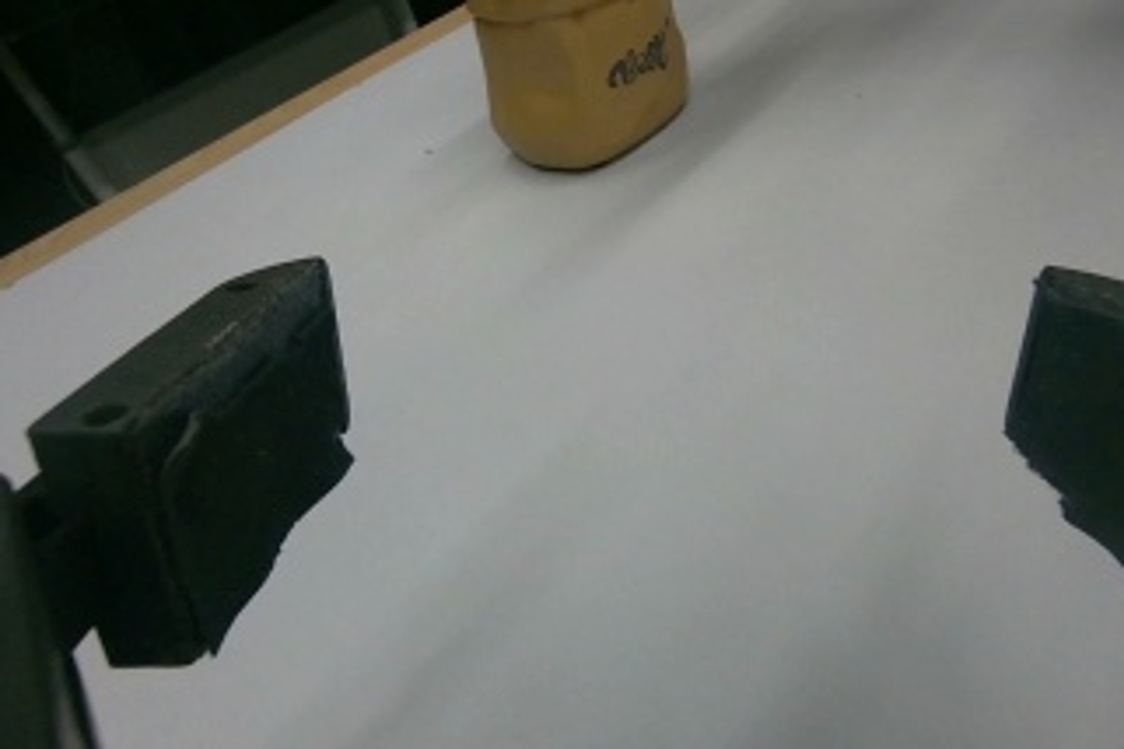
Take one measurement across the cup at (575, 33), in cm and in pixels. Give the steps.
Actual span ≈ 7.5 cm
Opposite edges: (482, 51), (674, 15)
Apparent span = √((674 - 482)² + (51 - 15)²) = 195 px
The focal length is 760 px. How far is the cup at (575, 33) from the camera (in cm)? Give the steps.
Depth = focal length × actual span / apparent span = 760 × 7.5 / 195 = 29.2 cm
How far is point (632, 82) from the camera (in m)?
0.287
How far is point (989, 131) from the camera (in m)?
0.261
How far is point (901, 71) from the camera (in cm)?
30.8
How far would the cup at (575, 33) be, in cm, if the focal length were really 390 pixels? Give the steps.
Depth = focal length × actual span / apparent span = 390 × 7.5 / 195 = 15.0 cm
